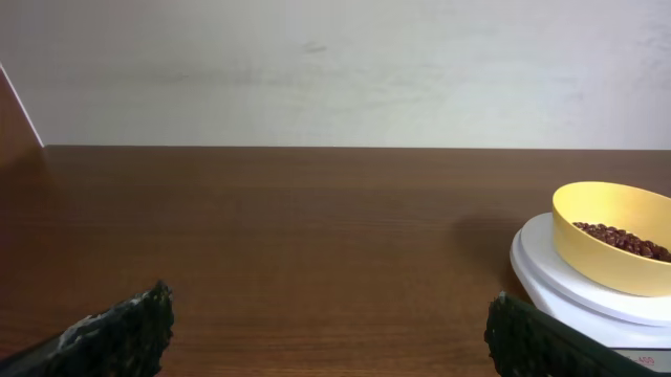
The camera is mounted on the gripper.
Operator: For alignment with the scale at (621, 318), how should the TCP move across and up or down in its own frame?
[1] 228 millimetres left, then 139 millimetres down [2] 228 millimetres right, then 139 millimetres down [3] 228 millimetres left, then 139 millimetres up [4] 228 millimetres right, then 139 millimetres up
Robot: 2
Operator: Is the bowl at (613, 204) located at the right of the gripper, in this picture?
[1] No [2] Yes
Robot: 2
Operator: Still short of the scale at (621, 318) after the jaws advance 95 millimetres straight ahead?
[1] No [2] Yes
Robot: 2
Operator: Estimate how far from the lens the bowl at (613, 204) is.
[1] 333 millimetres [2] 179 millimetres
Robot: 1
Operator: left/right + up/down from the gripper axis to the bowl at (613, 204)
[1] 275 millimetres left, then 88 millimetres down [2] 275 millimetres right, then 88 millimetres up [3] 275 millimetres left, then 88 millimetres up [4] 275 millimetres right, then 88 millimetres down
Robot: 4
